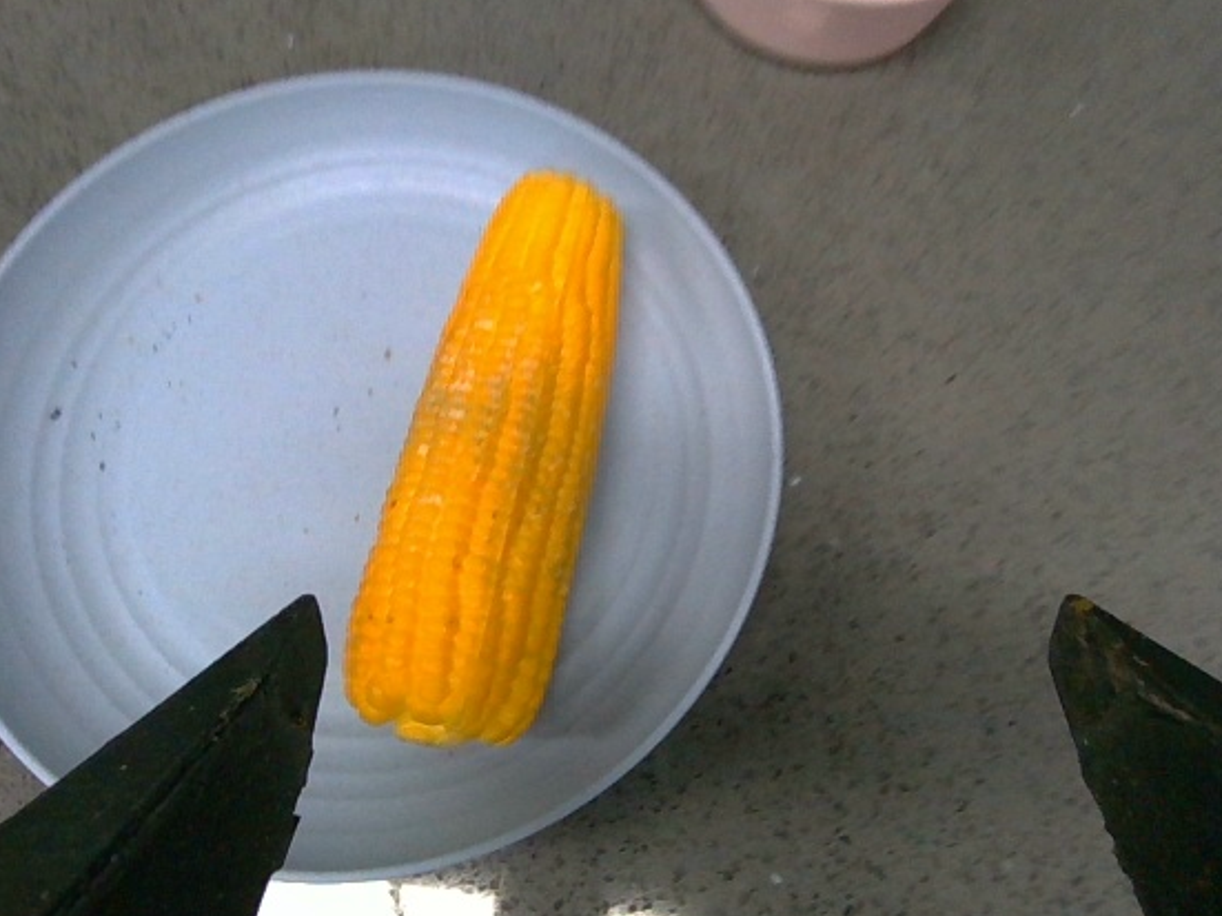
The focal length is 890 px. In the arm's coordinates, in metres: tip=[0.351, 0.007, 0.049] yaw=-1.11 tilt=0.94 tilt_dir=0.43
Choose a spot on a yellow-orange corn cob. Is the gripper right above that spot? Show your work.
Yellow-orange corn cob: at (457, 611)
Going straight down, the gripper lands at: (603, 724)
Gap right in the image ≈ -0.034 m
Gap up in the image ≈ 0.020 m
Image right, in the arm's axes = (cos(yaw), sin(yaw)) = (cos(-1.11), sin(-1.11)) = (0.445, -0.896)
Image up, in the arm's axes = (-sin(yaw), cos(yaw)) = (0.896, 0.445)
Move = gap right × image right + gap up × image up = -0.034 × (0.445, -0.896) + 0.020 × (0.896, 0.445) = (0.003, 0.039) m
New position = tip + move = (0.351, 0.007) + (0.003, 0.039) = (0.354, 0.046) m
Length of the move = √(0.003² + 0.039²) = 0.039 m
Lined up (within 0.02 m)? 0.039 ≥ 0.02, so no
